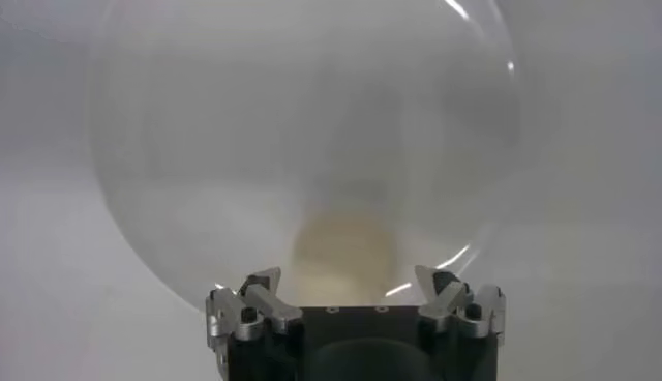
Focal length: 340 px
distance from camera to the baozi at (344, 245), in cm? 27.5
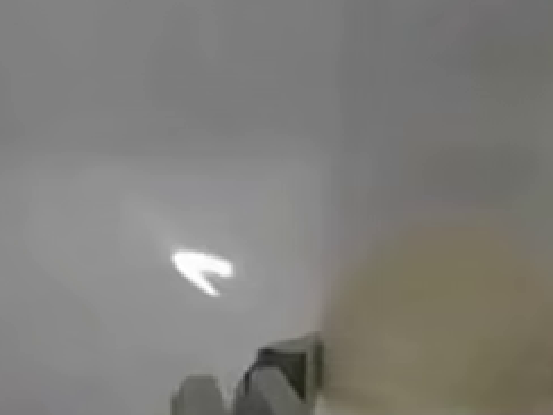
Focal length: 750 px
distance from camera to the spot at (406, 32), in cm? 21.5
